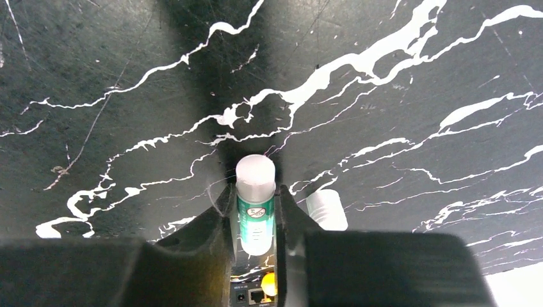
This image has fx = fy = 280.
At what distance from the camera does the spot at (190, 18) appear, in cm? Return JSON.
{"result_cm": 8.4}
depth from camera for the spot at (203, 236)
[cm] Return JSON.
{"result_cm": 7.5}
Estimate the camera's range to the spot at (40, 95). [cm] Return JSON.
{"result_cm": 9.6}
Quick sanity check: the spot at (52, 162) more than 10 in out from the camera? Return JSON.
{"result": false}
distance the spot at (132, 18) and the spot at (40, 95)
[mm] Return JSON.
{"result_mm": 47}
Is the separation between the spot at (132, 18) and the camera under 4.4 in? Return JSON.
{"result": true}
